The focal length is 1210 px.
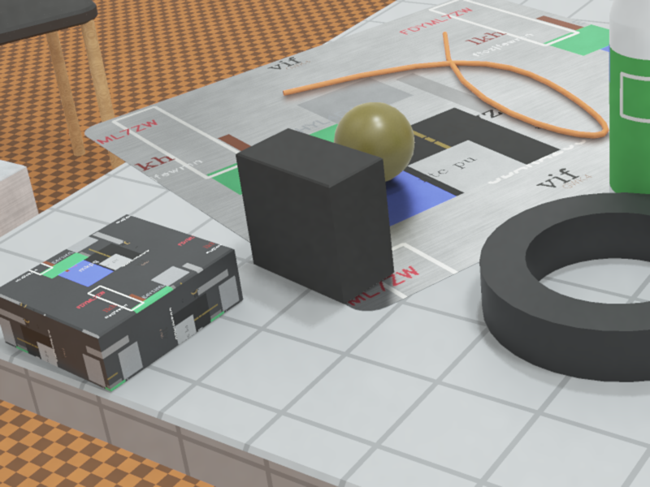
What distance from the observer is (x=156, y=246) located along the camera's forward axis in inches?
21.84

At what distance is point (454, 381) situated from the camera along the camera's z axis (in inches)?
19.15

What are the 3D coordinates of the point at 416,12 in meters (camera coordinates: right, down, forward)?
(0.067, -0.169, 0.884)

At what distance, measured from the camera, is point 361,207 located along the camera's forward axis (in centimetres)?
53.4

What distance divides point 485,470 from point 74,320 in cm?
18.3

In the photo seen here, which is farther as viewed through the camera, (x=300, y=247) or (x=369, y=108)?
(x=369, y=108)

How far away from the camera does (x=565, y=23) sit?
0.827 m

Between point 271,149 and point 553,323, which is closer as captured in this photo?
point 553,323

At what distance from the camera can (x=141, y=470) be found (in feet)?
6.023

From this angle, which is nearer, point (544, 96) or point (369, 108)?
point (369, 108)

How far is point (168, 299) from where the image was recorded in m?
0.520

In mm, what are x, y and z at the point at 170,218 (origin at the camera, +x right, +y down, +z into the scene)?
(-82, -13, 640)

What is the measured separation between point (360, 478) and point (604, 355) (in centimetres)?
10.8

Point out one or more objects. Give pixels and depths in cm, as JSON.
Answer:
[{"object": "box", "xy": [119, 299], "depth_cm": 51.6}]

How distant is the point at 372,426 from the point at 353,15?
3.201m

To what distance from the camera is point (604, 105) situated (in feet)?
2.306

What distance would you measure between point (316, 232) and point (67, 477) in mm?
1408

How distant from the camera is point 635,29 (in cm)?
52.8
